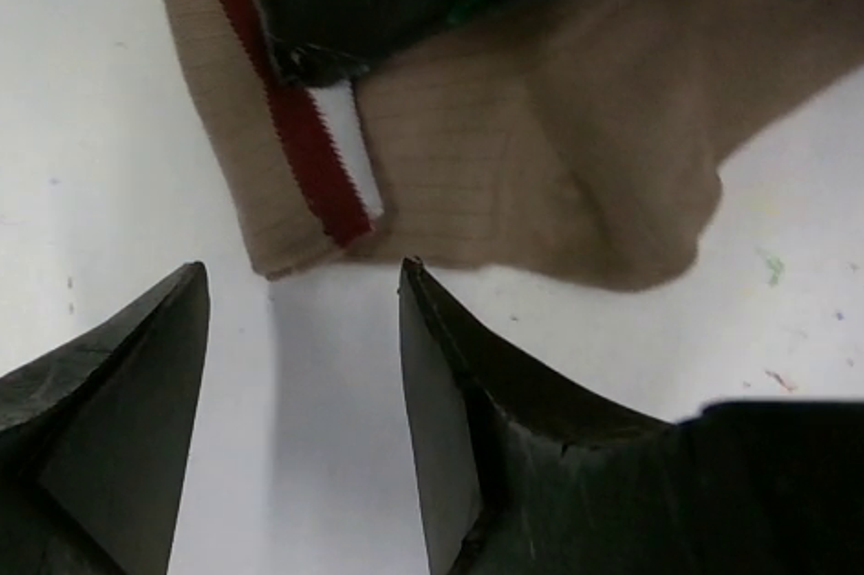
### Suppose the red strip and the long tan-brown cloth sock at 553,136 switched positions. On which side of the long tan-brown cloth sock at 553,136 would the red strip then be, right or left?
right

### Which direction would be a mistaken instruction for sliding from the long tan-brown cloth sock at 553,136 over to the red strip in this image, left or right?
right

